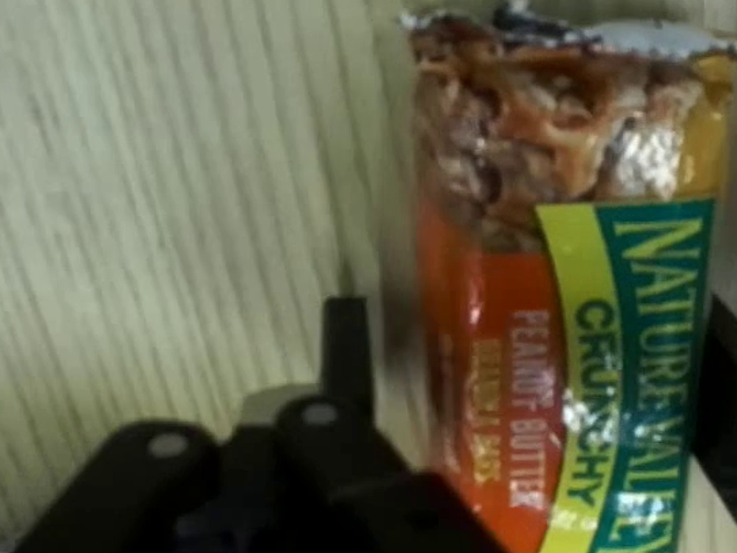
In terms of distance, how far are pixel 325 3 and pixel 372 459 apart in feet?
0.241

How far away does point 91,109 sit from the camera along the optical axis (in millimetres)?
160

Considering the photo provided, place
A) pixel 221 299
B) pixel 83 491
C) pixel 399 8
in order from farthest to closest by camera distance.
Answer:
1. pixel 221 299
2. pixel 399 8
3. pixel 83 491

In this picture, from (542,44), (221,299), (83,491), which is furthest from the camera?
(221,299)

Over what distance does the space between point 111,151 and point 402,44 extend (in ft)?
0.167

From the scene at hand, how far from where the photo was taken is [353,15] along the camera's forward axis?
153mm

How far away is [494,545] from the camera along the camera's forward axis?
0.311ft

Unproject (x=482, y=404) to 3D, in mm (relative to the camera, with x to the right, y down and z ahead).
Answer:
(16, 18, 144)

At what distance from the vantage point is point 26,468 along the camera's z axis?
7.49 inches

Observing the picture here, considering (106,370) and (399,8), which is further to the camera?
(106,370)

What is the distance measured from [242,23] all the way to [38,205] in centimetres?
4.7

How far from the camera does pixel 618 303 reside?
0.452 feet

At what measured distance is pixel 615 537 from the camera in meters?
0.152

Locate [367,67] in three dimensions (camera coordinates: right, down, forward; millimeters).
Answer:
(0, -33, 156)

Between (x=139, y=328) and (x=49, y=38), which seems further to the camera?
(x=139, y=328)

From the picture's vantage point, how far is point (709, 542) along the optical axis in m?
0.195

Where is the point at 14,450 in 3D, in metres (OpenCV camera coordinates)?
(-0.068, 0.033, 0.189)

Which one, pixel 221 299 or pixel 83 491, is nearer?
pixel 83 491

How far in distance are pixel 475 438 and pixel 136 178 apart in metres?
0.070

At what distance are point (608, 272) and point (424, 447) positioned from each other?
6.2 cm

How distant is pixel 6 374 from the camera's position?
7.15 inches

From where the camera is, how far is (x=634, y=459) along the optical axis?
147 millimetres

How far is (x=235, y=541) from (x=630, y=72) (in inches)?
2.99
